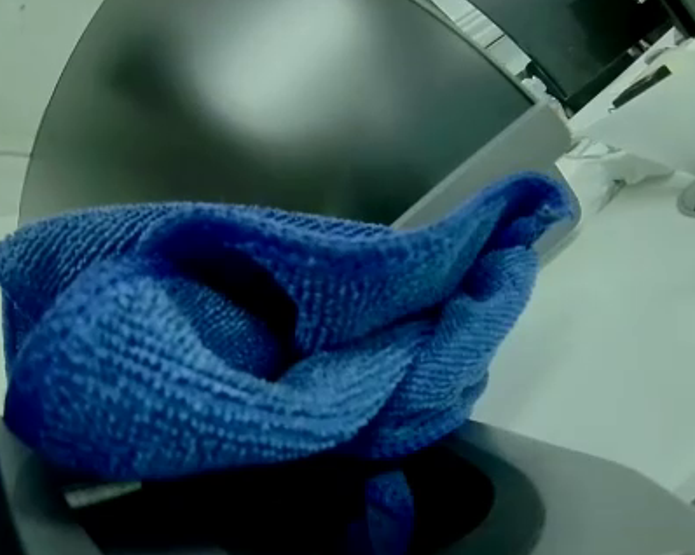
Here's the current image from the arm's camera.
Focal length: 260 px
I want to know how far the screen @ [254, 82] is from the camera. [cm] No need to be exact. 37
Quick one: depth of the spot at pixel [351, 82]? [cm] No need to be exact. 36
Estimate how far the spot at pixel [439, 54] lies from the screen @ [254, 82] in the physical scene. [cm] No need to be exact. 31
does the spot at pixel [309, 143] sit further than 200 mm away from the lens yep
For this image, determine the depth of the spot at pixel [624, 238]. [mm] 157
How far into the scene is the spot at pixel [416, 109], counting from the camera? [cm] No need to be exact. 35
